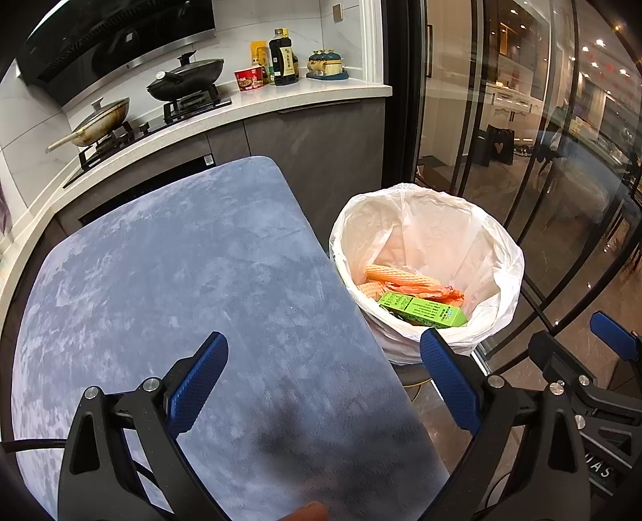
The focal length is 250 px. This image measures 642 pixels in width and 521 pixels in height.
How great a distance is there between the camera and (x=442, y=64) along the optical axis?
49.7 centimetres

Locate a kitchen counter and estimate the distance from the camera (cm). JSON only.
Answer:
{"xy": [257, 102], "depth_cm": 60.8}

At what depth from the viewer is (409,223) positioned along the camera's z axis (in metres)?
0.386

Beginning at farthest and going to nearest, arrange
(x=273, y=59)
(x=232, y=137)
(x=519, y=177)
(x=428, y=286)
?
(x=273, y=59) → (x=232, y=137) → (x=519, y=177) → (x=428, y=286)

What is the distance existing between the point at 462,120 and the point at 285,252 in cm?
65.4

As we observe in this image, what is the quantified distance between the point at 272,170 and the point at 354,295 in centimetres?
29.5

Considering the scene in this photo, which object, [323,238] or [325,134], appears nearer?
[325,134]

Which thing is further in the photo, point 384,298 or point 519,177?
point 519,177

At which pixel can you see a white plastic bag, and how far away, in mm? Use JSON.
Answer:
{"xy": [425, 225], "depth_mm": 391}

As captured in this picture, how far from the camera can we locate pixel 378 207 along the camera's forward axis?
36.0cm

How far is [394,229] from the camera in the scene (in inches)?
15.69

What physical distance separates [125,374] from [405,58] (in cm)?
103.3

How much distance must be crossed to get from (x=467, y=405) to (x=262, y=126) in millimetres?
801

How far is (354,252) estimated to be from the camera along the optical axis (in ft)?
1.230

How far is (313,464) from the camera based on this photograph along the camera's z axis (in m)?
0.139

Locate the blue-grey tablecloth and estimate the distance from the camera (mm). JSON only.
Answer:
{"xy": [169, 281], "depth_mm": 264}

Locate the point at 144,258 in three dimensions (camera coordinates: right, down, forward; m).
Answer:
(-0.258, -0.003, 0.294)

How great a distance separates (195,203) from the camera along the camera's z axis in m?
0.372

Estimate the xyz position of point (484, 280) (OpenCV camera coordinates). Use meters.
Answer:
(0.234, 0.029, 0.301)

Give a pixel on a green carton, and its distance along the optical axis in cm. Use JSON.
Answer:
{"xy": [423, 311], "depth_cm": 31.1}

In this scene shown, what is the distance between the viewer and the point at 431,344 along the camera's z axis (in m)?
0.096
